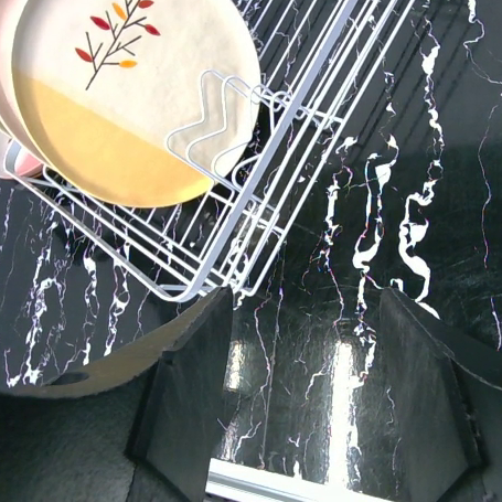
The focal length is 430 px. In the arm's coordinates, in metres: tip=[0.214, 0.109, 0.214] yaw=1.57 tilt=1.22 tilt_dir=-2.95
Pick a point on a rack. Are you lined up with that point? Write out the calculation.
Rack: pixel (311, 6)
Going straight down, the gripper lands at: (432, 340)
Error right in the image ≈ -0.092 m
Error up in the image ≈ 0.351 m
Image right, in the arm's axes = (cos(yaw), sin(yaw)) = (cos(1.57), sin(1.57)) = (0.001, 1.000)
Image up, in the arm's axes = (-sin(yaw), cos(yaw)) = (-1.000, 0.001)
Move = error right · image right + error up · image up = -0.092 · (0.001, 1.000) + 0.351 · (-1.000, 0.001) = (-0.351, -0.092) m
New position = tip + move = (0.214, 0.109) + (-0.351, -0.092) = (-0.137, 0.017) m
Length of the move = √((-0.351)² + (-0.092)²) = 0.363 m
Lined up (within 0.02 m)? 0.363 ≥ 0.02, so no
